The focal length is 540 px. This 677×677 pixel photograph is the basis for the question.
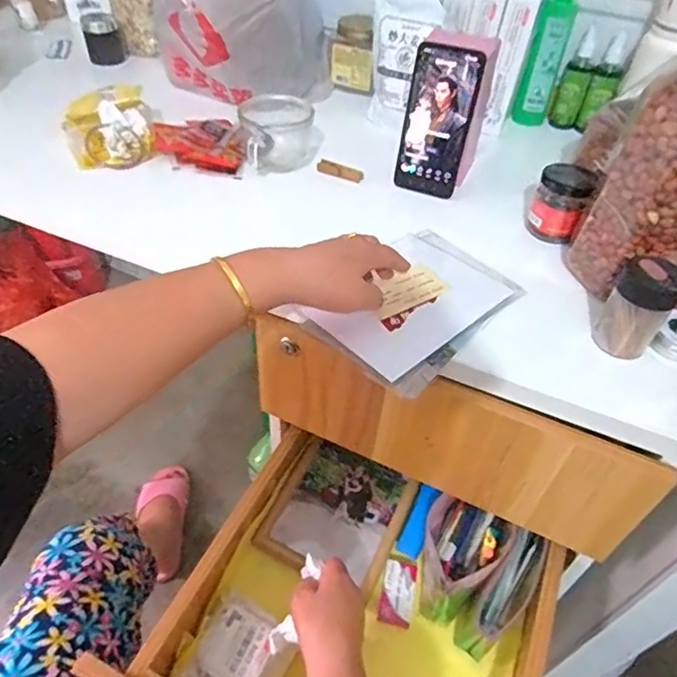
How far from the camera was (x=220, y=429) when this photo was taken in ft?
4.289

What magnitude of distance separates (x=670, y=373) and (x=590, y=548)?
0.192m

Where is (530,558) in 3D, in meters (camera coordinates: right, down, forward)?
(0.220, 0.252, 0.615)

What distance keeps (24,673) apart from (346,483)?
1.259ft

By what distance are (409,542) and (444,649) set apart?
11.9 cm

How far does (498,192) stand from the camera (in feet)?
2.268

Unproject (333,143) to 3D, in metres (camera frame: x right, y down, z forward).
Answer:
(-0.006, -0.274, 0.756)

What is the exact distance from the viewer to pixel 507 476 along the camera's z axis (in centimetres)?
51.9

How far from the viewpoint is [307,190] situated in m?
0.715

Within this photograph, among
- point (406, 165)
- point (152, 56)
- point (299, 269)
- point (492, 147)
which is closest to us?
point (299, 269)

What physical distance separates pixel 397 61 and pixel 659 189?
1.454 ft

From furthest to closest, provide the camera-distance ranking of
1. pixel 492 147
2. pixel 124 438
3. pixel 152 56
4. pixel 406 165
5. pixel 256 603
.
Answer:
1. pixel 124 438
2. pixel 152 56
3. pixel 492 147
4. pixel 406 165
5. pixel 256 603

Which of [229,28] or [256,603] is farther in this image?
[229,28]

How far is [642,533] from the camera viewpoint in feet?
1.782

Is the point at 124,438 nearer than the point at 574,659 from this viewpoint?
No

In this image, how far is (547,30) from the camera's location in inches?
30.07

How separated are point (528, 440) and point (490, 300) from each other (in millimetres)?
139

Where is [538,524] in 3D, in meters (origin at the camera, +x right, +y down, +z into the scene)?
(0.204, 0.189, 0.549)

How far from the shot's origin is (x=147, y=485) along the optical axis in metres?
1.154

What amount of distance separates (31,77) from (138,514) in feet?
2.706

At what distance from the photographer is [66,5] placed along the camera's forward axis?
106.1 cm

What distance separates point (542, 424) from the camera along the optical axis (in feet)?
1.522
